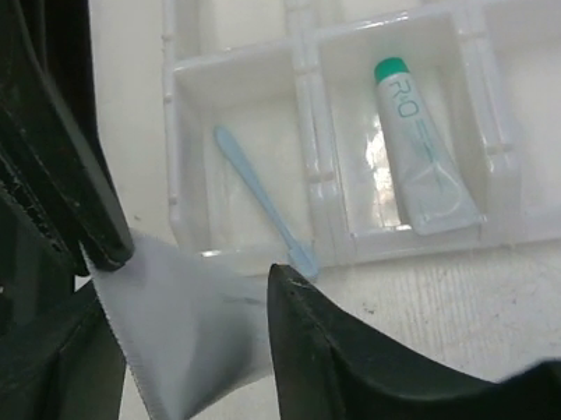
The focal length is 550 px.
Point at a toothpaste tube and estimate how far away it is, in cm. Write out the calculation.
Location: (437, 203)
Edge pixels: (389, 162), (439, 137)
Apparent size = √((439 - 389)² + (162 - 137)²) = 56 px
Real size ≈ 4.2 cm
Distance = focal length · real size / apparent size = 550 · 4.2 / 56 = 41.2 cm
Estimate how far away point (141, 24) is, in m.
0.599
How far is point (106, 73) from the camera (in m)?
0.594
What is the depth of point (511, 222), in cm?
39.0
